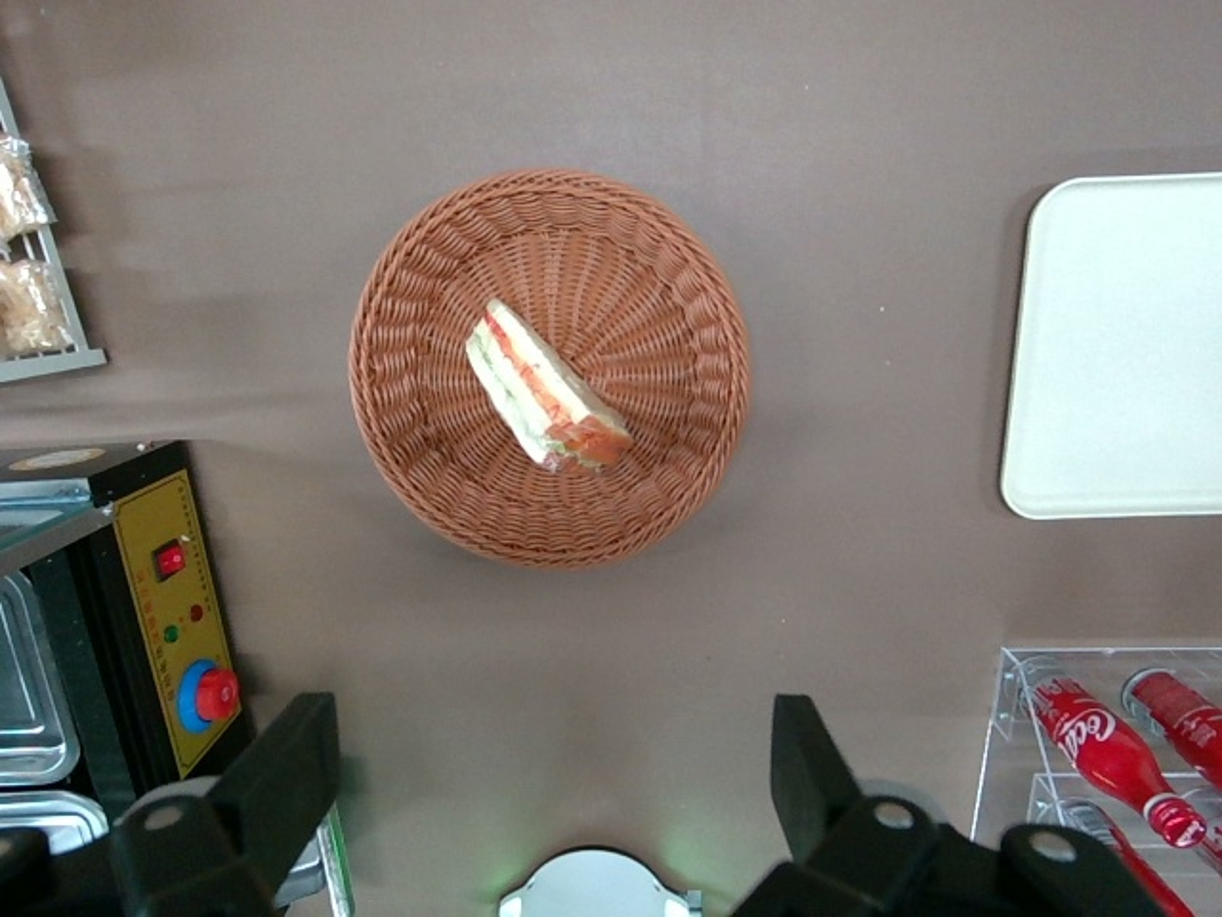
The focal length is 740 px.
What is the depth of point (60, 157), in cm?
56.0
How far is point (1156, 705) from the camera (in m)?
0.63
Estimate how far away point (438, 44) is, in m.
0.53
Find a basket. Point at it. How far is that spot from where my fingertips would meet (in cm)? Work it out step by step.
Where the fingertips would meet: pixel (561, 705), depth ≈ 16.3 cm
Basket: pixel (583, 253), depth ≈ 55.8 cm
Ahead = object depth − fingertip depth = 55.8 − 16.3 = 39.5 cm
Right of the fingertips ≈ -1.3 cm
Down from the fingertips ≈ -21.5 cm
Total distance = √(ahead² + right² + down²) = √(39.5² + (-1.3)² + (-21.5)²) = 45.0 cm
